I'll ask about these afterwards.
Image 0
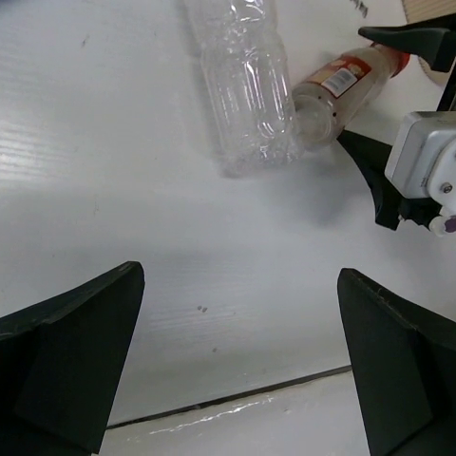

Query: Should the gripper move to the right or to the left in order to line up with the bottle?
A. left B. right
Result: B
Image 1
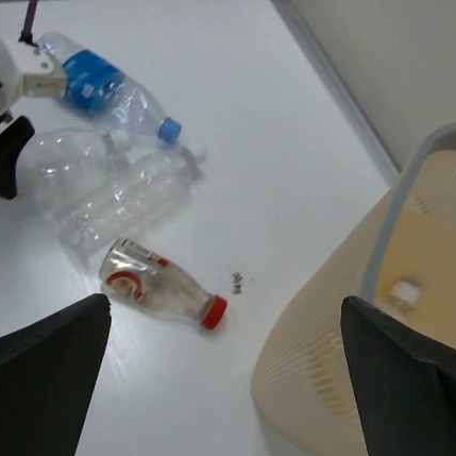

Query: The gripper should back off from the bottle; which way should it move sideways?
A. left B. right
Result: B
